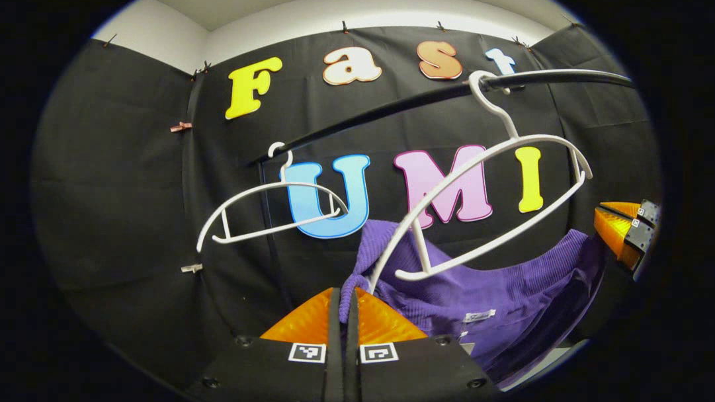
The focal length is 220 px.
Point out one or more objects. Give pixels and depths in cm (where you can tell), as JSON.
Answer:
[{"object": "dark rail", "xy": [383, 110], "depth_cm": 23.2}, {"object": "white hanger", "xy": [482, 213]}, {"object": "purple garment", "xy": [502, 287]}]

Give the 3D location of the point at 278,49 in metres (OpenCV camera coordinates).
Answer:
(-0.363, -0.821, 0.706)

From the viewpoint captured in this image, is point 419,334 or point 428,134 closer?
point 419,334

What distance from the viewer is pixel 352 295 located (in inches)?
4.82

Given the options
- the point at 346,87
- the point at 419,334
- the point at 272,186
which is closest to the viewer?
the point at 419,334

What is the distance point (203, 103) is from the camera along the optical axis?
69.8 centimetres

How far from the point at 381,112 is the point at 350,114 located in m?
0.501

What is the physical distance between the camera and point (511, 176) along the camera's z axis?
563 mm

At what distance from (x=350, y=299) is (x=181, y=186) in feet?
3.031

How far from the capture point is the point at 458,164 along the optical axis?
56.8 centimetres

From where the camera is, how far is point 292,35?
732mm

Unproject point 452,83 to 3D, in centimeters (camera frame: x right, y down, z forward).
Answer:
(37.9, -50.6, 64.1)

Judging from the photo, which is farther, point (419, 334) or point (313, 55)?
point (313, 55)

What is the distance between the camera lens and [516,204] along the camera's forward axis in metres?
0.570

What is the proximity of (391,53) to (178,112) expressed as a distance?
3.324 feet

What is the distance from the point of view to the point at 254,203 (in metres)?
0.708

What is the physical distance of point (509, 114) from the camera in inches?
23.53

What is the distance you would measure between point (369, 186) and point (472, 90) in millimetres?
464
